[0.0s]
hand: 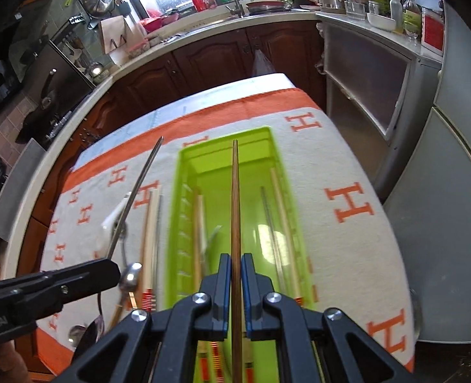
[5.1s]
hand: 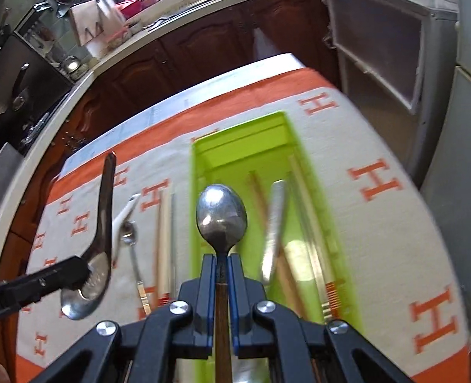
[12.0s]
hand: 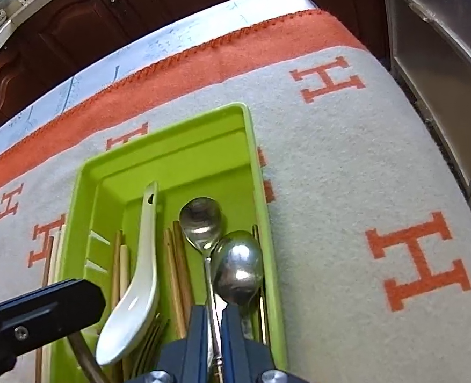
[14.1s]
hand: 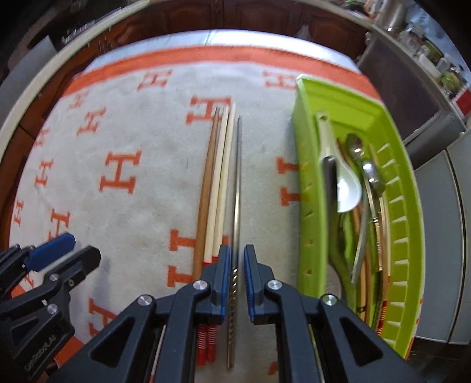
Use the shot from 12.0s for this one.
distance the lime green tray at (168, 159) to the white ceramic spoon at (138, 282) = 3.1 inches
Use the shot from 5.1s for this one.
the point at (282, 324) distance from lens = 2.8 inches
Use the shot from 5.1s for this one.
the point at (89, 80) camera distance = 32.2 inches
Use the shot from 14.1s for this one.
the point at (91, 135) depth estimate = 6.4 inches
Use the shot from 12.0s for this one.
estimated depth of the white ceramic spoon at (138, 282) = 6.9 inches
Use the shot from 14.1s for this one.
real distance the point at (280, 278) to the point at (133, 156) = 6.8 inches
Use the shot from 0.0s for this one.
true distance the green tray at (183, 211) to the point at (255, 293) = 5.6 inches
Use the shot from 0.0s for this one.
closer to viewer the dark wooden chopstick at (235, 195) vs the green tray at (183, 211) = The dark wooden chopstick
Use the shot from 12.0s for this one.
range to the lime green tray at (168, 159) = 8.1 inches
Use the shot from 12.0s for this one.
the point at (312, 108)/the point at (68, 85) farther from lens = The point at (68, 85)
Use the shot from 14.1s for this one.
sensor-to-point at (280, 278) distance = 5.0 inches
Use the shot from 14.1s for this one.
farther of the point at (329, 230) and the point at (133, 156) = The point at (133, 156)
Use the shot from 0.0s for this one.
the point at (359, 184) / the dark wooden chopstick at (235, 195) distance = 6.1 inches
